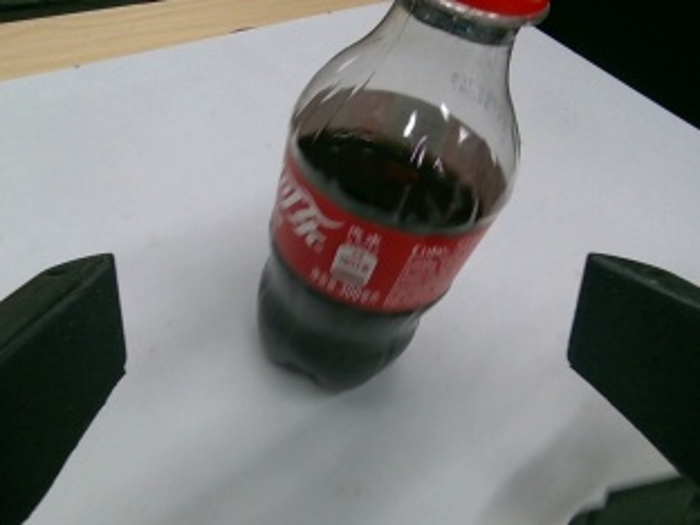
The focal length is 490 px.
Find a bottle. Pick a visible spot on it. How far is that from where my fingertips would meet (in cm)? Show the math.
Where the fingertips would meet: pixel (355, 301), depth ~ 11.4 cm
Bottle: pixel (402, 151), depth ~ 11.9 cm
Ahead = object depth - fingertip depth = 11.9 - 11.4 = 0.5 cm
Right of the fingertips ~ 1.2 cm
Down from the fingertips ~ -3.6 cm
Distance = sqrt(ahead**2 + right**2 + down**2) = sqrt(0.5**2 + 1.2**2 + (-3.6)**2) = 3.8 cm
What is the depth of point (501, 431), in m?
0.195
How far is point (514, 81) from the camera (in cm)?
37.7
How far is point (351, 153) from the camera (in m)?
0.121
